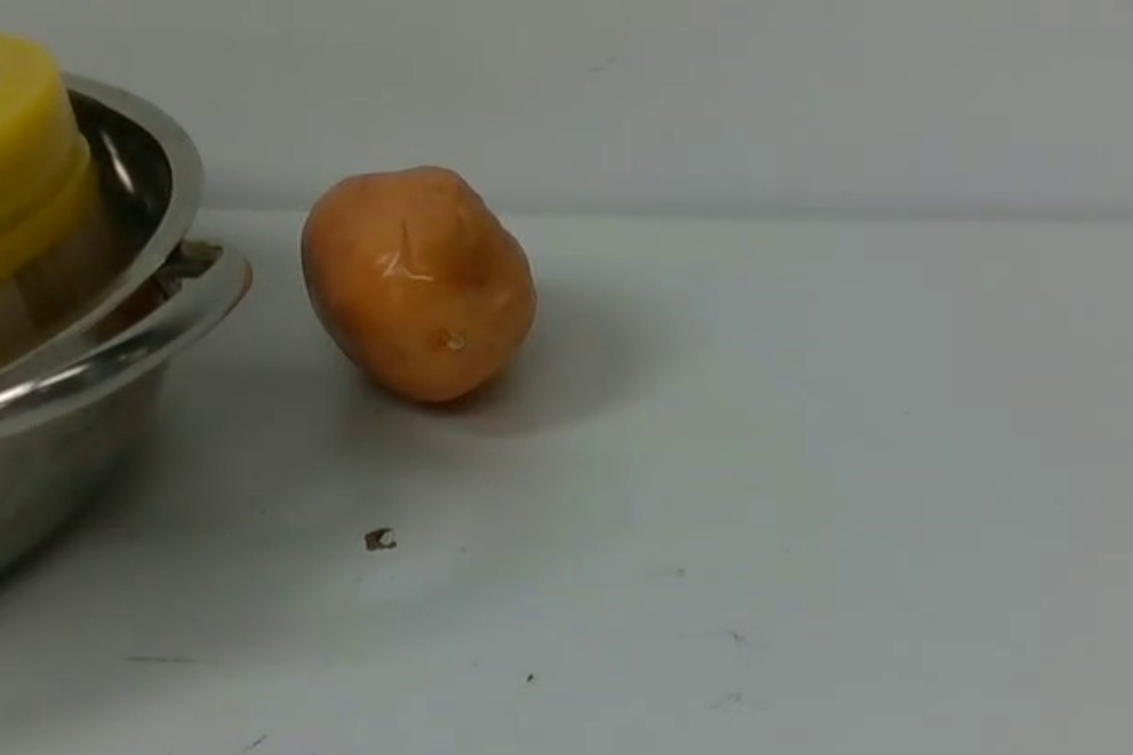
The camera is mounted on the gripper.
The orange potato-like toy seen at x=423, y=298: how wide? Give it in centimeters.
7.0
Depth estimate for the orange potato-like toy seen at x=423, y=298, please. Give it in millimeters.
445
